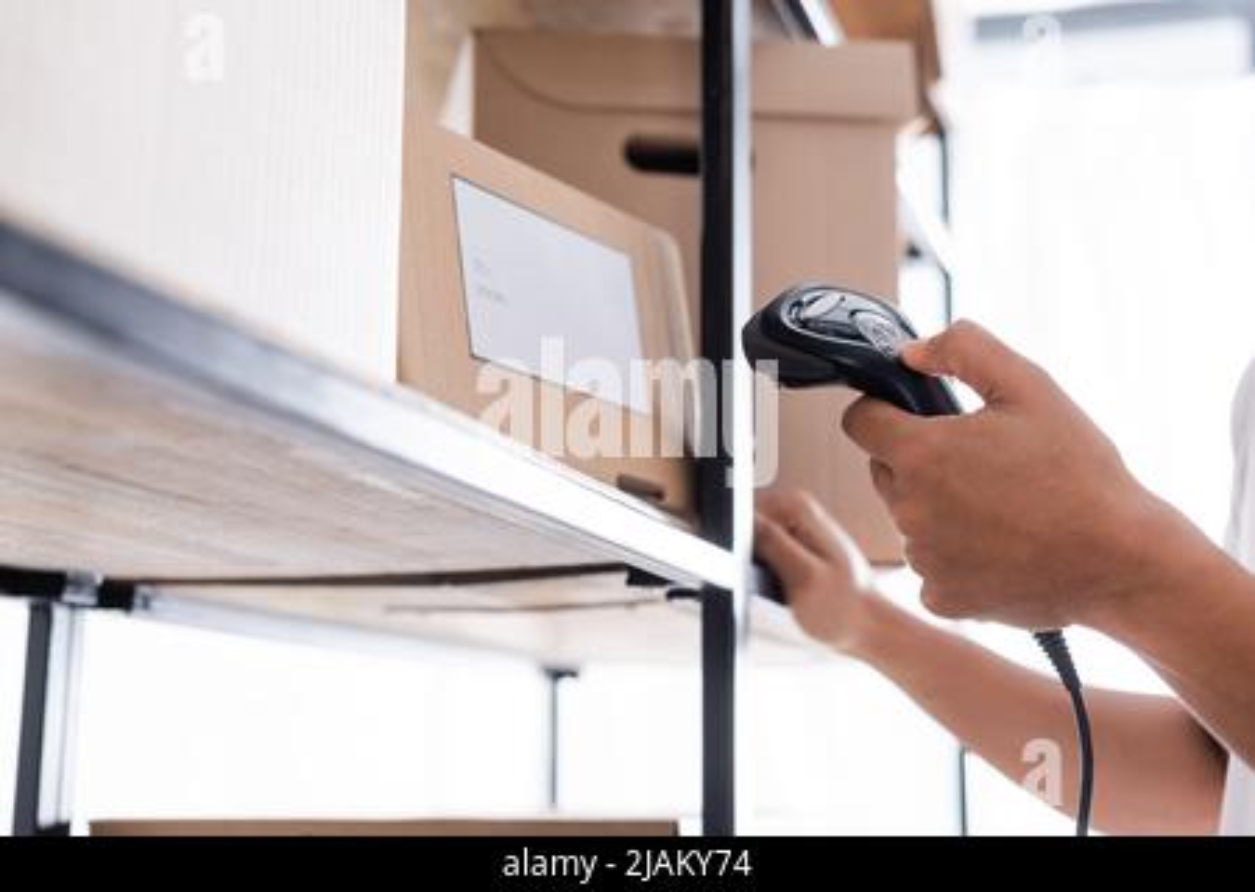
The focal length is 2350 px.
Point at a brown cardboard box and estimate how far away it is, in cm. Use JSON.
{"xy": [386, 826], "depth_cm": 132.0}
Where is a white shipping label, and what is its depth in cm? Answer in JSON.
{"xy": [550, 299], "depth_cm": 124.9}
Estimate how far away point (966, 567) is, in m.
1.221
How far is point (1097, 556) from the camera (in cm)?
117.4
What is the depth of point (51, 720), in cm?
146.9
